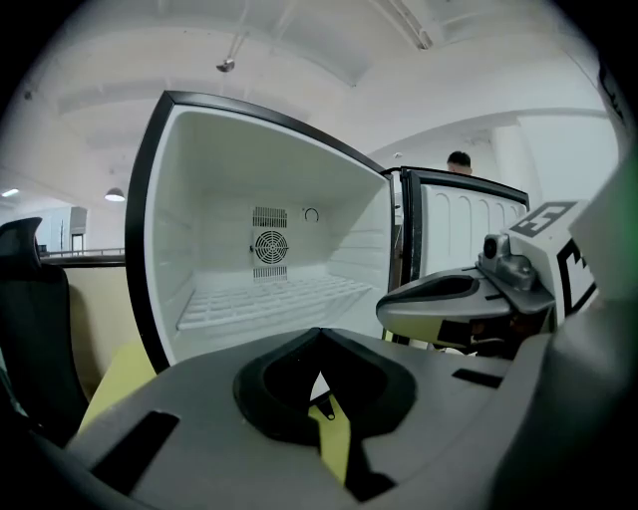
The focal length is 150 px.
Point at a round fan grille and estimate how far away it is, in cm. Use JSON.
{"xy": [271, 247], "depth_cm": 35.6}
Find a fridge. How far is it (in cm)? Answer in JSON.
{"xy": [260, 223], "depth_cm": 34.1}
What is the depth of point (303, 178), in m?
0.278
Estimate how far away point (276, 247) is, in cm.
36.4
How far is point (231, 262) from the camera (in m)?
0.306
